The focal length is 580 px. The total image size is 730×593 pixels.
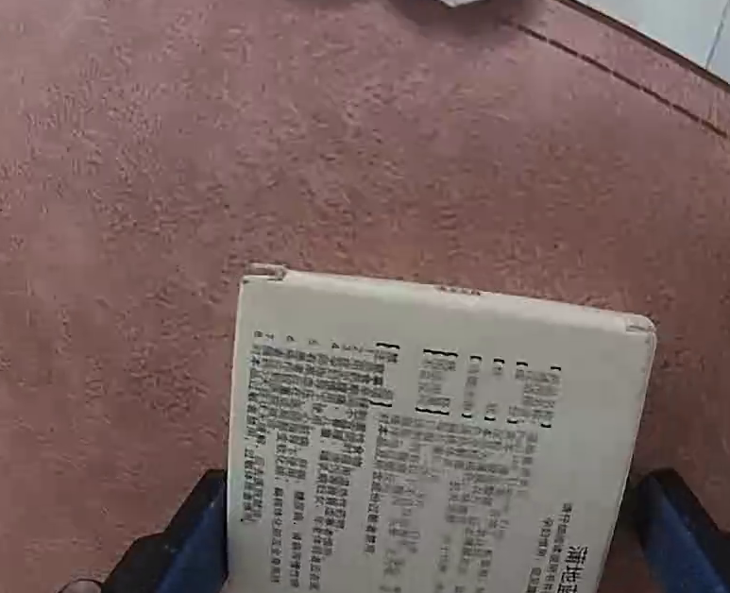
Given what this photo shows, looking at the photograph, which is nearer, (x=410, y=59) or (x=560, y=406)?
(x=560, y=406)

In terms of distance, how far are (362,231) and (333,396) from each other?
3.9cm

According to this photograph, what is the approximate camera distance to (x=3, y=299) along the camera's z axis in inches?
5.68

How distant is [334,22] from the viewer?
0.128 metres

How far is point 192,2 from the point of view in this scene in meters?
0.132

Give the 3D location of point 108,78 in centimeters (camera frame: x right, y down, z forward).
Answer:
(-6.9, -5.7, 13.6)

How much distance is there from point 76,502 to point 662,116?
184 millimetres

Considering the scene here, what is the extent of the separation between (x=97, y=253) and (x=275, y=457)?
0.072 meters

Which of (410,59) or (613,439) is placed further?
(410,59)

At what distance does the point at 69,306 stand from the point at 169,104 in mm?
58

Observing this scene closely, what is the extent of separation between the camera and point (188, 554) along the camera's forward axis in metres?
0.095

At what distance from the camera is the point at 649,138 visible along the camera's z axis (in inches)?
4.72

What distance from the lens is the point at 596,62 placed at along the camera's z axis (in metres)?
0.120

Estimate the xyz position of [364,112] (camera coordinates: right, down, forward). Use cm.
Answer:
(-0.1, -4.2, 12.9)

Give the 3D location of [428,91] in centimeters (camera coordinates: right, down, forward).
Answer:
(1.4, -4.7, 12.6)

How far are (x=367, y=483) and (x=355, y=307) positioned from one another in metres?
0.035

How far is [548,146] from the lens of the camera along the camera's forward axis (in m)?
0.124

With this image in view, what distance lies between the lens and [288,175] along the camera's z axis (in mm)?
132

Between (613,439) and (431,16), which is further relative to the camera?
(431,16)

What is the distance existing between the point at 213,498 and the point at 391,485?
3.7 centimetres

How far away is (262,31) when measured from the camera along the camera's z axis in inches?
5.14
